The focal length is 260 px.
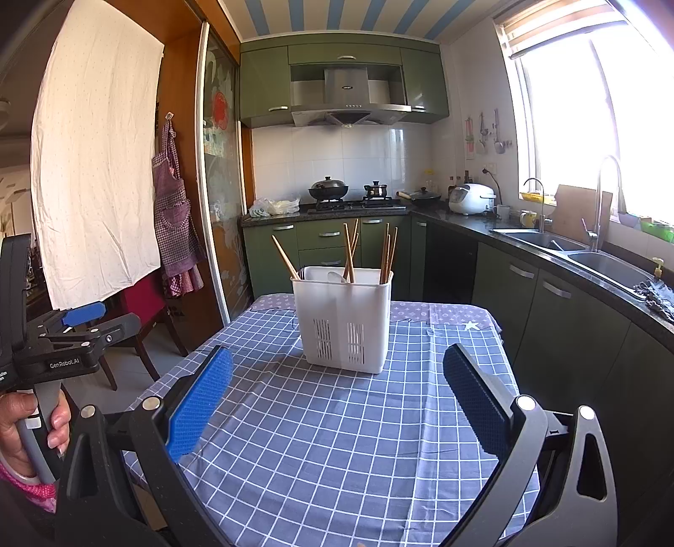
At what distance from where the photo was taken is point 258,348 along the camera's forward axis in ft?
1.567

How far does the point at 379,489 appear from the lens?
0.204 metres

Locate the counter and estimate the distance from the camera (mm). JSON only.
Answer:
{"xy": [320, 442], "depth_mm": 274}

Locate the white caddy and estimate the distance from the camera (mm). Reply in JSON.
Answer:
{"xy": [343, 320], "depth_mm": 367}

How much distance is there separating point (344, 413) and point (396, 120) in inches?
91.19

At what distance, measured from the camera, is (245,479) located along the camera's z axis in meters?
0.217

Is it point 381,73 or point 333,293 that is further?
point 381,73

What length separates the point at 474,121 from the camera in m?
1.525

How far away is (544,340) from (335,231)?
1.525 metres

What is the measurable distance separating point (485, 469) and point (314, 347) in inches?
12.38

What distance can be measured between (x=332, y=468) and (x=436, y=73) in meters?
2.577

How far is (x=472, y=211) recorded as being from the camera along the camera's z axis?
1483 mm

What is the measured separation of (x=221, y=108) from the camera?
136.0 cm

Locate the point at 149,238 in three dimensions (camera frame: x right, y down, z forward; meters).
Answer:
(-0.966, -0.204, 1.093)

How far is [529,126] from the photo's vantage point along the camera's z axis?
3.589 ft

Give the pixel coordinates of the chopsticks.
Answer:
(352, 250)

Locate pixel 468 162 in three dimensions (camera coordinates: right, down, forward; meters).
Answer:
(1.072, -0.928, 1.734)

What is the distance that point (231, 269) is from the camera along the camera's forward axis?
5.333ft

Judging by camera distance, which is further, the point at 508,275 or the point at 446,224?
the point at 446,224

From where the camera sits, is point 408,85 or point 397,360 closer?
point 397,360
